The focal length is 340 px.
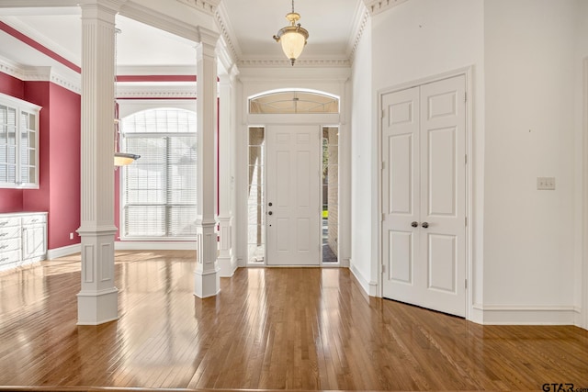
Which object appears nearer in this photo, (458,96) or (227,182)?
(458,96)

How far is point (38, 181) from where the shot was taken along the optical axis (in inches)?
254

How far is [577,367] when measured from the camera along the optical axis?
253 centimetres

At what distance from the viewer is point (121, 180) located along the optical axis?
7805mm

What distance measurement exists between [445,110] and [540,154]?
1.01m

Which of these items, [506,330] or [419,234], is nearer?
[506,330]

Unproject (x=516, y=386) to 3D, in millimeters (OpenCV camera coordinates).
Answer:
(1470, 1261, 2268)

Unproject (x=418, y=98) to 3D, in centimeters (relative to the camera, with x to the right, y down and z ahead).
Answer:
(144, -112, 396)

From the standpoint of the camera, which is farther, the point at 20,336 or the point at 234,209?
the point at 234,209

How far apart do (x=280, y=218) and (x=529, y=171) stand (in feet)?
12.6

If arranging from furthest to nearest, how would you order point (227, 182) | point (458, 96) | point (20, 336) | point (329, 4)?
1. point (227, 182)
2. point (329, 4)
3. point (458, 96)
4. point (20, 336)

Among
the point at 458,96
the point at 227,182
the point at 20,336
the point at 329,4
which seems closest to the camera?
the point at 20,336

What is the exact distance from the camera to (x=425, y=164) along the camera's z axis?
3910mm

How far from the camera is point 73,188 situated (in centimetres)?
718

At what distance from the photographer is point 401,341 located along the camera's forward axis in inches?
118

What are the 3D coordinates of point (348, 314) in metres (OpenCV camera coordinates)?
(0.58, 1.27, 3.68)

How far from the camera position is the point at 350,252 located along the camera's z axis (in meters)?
6.19

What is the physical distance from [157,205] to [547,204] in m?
7.17

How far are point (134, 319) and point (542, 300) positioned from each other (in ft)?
13.4

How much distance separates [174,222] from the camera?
7.86m

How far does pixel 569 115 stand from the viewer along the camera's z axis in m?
3.39

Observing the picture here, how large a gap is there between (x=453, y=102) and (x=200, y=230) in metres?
3.31

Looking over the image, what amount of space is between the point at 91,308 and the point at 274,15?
14.0ft
